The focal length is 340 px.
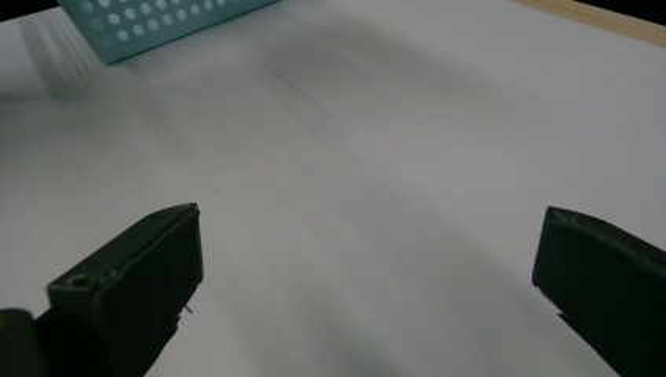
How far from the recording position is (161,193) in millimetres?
224

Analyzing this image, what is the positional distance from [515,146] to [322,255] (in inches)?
5.85

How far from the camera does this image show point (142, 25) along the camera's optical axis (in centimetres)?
33.0

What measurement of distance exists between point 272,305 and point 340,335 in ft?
0.121

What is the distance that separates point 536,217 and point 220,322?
17.8cm

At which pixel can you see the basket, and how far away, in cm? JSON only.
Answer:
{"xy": [157, 27], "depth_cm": 34.0}

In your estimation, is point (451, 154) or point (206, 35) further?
point (206, 35)

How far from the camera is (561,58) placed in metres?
0.291

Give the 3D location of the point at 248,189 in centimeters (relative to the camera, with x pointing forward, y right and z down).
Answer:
(22.1, -5.4, 0.1)

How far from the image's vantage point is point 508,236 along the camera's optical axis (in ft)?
0.607

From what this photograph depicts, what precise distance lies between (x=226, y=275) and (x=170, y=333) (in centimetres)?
11.0

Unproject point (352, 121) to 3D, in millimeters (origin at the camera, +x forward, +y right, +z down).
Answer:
(255, 15, -50)

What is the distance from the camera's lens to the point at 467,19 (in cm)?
34.8

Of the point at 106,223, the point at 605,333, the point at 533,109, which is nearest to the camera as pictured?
the point at 605,333

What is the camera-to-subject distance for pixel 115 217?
21.4 centimetres

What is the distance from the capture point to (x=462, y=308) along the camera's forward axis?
162mm

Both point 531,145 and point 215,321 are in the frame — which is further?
point 531,145

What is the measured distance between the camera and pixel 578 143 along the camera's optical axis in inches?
8.87
